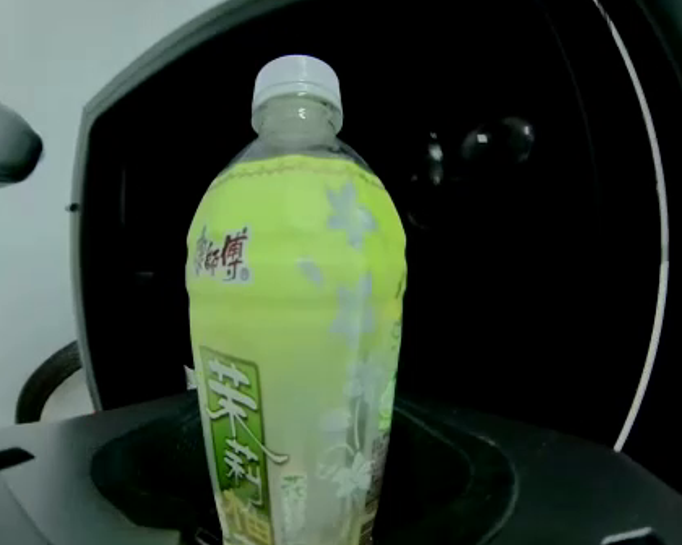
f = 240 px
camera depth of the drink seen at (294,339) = 0.048 m
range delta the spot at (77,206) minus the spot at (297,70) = 0.072 m
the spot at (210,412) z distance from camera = 0.054 m
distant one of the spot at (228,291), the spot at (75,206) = The spot at (75,206)
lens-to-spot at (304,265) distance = 0.048 m
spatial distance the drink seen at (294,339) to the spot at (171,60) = 0.181 m
